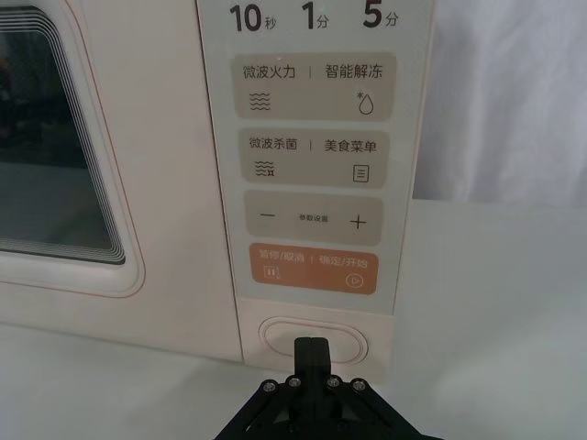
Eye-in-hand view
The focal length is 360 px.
What's the overall length of the orange key at (314, 268)?
0.058 m.
Compute the depth of the orange key at (314, 268) in camera coordinates.
0.166 m.
